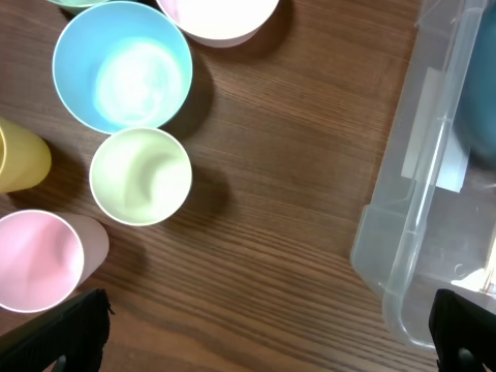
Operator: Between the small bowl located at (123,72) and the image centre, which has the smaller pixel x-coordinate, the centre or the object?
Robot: The object.
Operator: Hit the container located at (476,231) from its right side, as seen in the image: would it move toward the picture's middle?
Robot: Yes.
